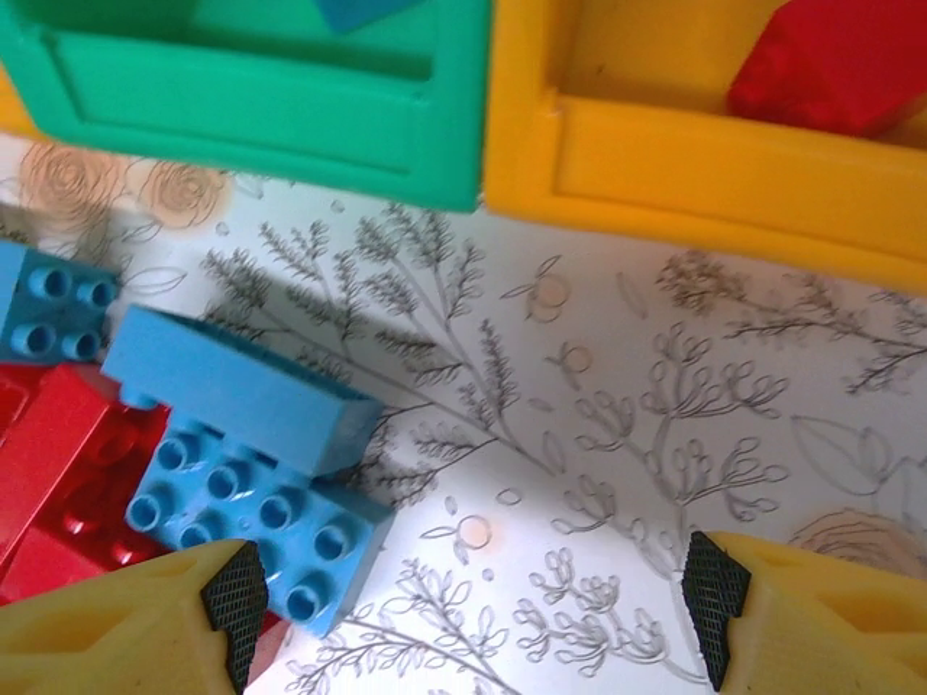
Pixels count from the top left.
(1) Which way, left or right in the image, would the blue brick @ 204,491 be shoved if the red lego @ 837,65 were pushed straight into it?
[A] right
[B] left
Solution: B
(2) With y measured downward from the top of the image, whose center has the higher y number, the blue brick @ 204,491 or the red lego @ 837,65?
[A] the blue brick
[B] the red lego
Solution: A
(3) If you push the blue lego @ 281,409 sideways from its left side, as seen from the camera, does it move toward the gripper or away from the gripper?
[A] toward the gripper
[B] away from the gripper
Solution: A
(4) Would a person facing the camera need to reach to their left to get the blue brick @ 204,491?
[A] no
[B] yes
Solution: A
